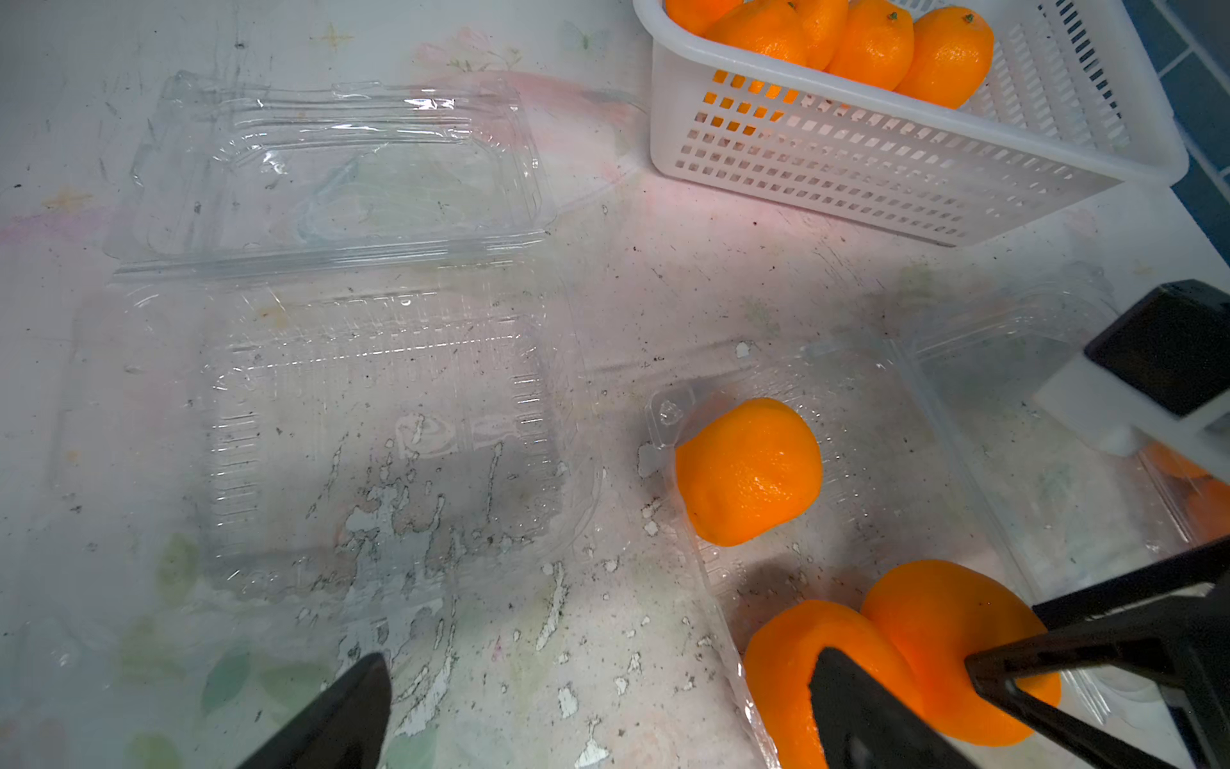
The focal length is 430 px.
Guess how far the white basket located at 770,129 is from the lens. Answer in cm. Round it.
27
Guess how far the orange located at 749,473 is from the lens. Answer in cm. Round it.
20
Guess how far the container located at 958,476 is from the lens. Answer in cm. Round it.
29
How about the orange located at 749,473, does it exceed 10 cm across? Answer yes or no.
no
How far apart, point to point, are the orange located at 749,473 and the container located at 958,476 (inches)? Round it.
8
